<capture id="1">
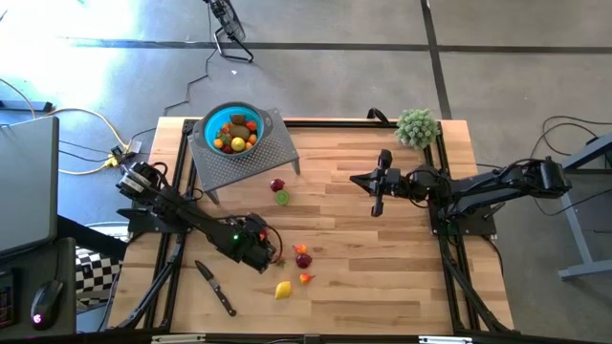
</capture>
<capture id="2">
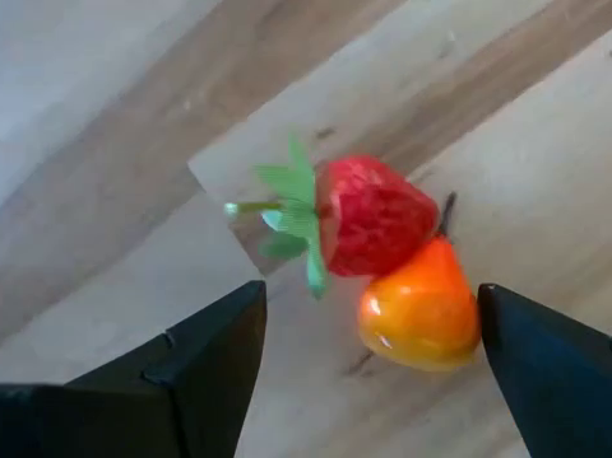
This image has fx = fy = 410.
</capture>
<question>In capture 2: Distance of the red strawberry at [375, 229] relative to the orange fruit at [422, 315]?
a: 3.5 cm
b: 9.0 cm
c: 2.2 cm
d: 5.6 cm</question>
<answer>c</answer>
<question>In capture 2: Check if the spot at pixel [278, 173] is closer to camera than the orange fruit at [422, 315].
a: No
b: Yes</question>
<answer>a</answer>
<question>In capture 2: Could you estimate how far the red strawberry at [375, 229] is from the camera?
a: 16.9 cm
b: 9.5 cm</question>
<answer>b</answer>
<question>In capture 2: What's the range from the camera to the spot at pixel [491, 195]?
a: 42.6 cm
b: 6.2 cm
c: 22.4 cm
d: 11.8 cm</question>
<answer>d</answer>
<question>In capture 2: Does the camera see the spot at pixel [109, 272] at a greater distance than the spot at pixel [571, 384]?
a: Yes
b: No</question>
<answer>a</answer>
